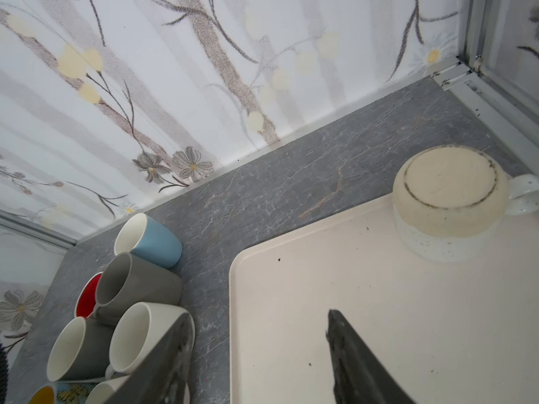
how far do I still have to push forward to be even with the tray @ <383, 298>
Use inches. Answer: Still 4.9 in.
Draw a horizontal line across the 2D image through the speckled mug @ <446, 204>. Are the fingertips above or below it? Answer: The fingertips appear below the speckled mug @ <446, 204> in the 2D image.
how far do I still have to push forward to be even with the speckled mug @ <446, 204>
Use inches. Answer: Still 4.3 in.
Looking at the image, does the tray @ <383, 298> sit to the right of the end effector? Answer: Yes
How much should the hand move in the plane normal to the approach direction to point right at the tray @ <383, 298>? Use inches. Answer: It's 5.8 in right and 5.3 in down in the gripper's frame.
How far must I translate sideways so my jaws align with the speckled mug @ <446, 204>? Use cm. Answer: It comes to 16.4 cm right.
